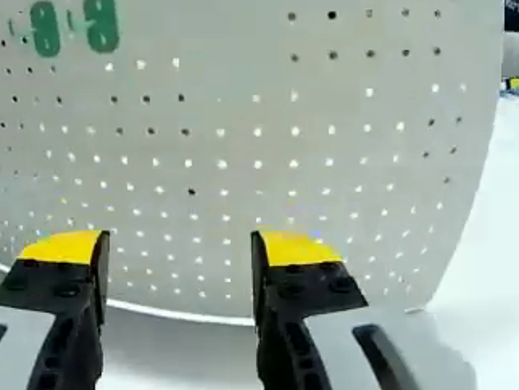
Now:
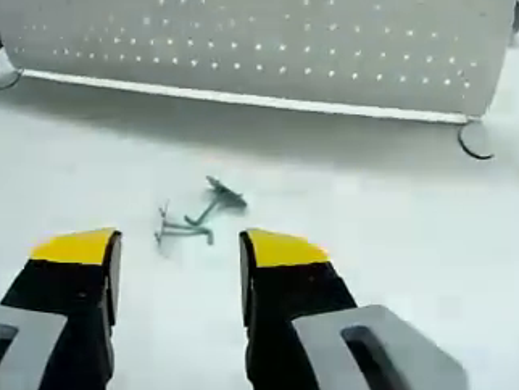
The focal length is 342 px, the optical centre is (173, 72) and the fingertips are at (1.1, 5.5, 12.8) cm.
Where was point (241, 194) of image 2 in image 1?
out of view
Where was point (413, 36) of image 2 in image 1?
[358, 241]
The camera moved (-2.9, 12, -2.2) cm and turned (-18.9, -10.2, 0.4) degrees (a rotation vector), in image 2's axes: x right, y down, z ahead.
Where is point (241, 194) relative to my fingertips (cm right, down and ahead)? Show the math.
Match in image 1: out of view, so can't triangulate
Depth by eye ≈ 27.9 cm
Right of the camera ≈ 5.9 cm
Down from the camera ≈ 10.6 cm
From the fingertips = (right, down, depth) - fingertips = (5.9, 10.6, 27.9) - (1.1, 5.5, 12.8) = (4.8, 5.1, 15.1) cm
Would closing now pinch that exact spot? no
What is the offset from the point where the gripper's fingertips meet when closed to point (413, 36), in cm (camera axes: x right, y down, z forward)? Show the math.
Match in image 1: (358, 241)
Lens distortion: too large to triangulate
Depth by eye ≈ 26.2 cm
Right of the camera ≈ 22.5 cm
Down from the camera ≈ -3.4 cm
From the fingertips = (right, down, depth) - fingertips = (22.5, -3.4, 26.2) - (1.1, 5.5, 12.8) = (21.4, -8.9, 13.4) cm
Would closing now pinch that exact spot? no
